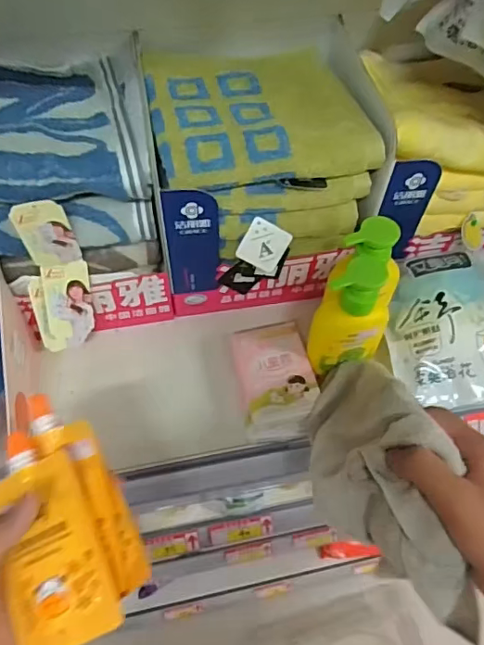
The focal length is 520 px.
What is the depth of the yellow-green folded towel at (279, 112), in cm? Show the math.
Edge pixels: (152, 129), (374, 126)
Real size ≈ 19.3 cm
Size in pixels = √((374 − 152)² + (129 − 126)²) = 222 px
Distance = focal length × real size ÷ size in pixels = 520 × 19.3 ÷ 222 = 45.2 cm
